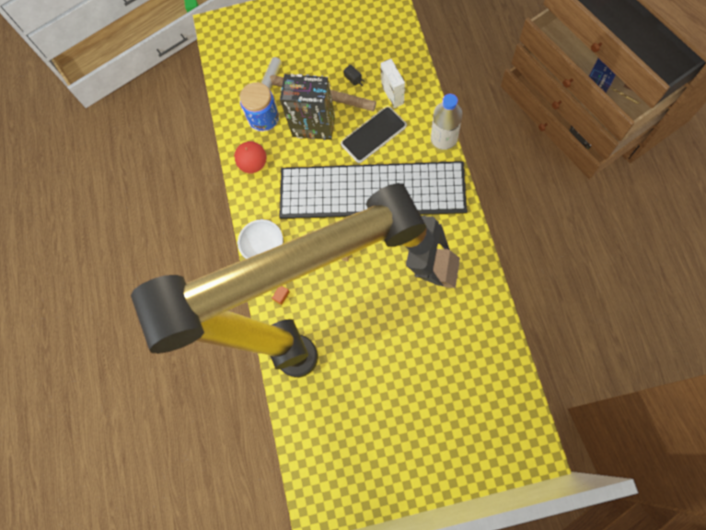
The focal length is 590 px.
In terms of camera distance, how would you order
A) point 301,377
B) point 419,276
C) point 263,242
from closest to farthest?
point 419,276 < point 301,377 < point 263,242

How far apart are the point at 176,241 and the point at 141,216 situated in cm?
18.0

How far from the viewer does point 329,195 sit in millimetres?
1383

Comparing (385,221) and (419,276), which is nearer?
(385,221)

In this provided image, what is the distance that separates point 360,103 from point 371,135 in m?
0.08

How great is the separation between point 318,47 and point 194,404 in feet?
4.10

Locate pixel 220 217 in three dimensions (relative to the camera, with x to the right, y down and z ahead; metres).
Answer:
(-0.503, -0.178, 2.254)

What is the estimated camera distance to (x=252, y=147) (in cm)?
137.7

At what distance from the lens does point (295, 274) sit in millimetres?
804

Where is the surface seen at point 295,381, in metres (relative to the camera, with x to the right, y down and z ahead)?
(-0.123, 0.249, 1.278)

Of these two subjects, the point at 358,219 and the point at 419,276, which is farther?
the point at 419,276

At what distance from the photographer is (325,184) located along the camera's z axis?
1.39m

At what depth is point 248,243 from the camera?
1.37m

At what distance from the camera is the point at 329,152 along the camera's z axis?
4.710 ft

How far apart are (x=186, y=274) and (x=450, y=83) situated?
1.26m

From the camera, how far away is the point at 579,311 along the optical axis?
205.8 cm

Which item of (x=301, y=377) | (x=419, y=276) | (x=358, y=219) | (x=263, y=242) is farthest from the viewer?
(x=263, y=242)

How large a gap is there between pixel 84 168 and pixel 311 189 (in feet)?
4.54

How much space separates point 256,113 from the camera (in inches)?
54.57

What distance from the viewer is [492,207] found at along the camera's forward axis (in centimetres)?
219.2

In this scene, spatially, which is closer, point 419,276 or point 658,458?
point 419,276

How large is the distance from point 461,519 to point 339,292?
1.815 feet

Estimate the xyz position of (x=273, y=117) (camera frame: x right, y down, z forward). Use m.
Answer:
(-0.191, -0.355, 1.432)
